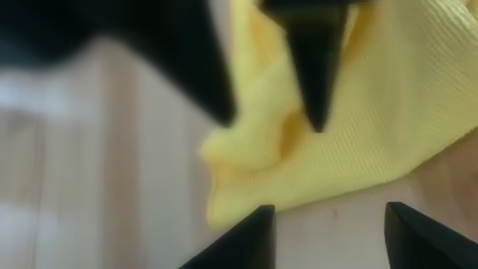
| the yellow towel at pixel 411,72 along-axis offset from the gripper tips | 79 millimetres. |
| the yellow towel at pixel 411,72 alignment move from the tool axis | Right: 42 millimetres; up: 28 millimetres. |
